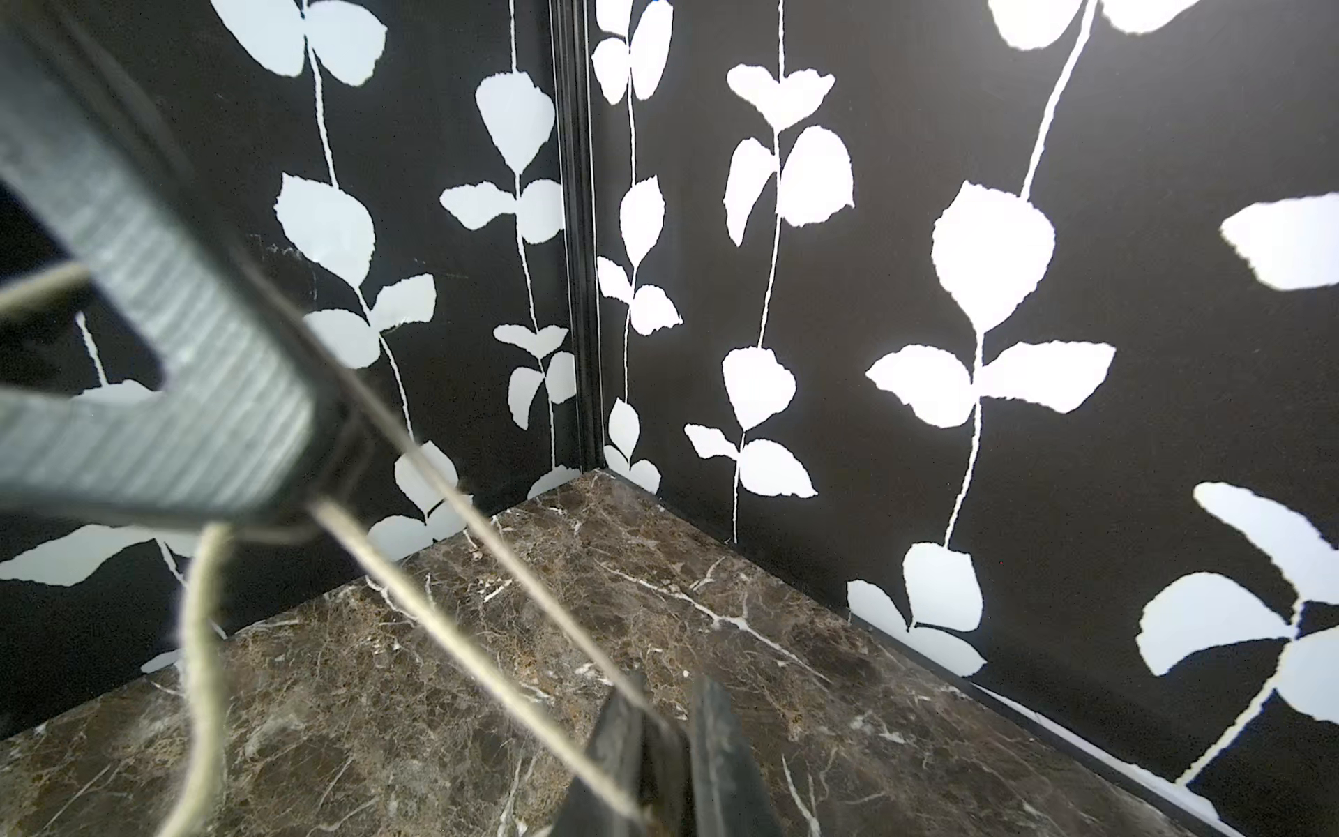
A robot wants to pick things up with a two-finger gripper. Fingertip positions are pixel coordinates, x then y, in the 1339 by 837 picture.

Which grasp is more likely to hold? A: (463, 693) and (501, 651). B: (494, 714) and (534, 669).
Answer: A

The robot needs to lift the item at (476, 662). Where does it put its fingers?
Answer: [[455, 678], [491, 650]]

